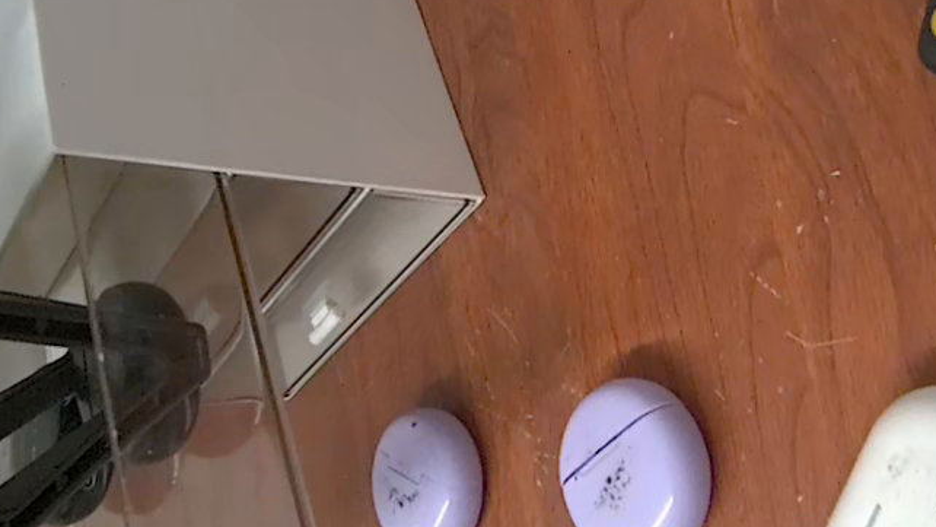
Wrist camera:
### Keeping the camera still, which direction would the round black earphone case at (156, 320) have to move to be centred left-to-right in the image? Answer left or right.
right

### To bring the round black earphone case at (156, 320) over to the small white cube-shaped cabinet at (194, 2), does the robot need to move it down or up in the image?
up

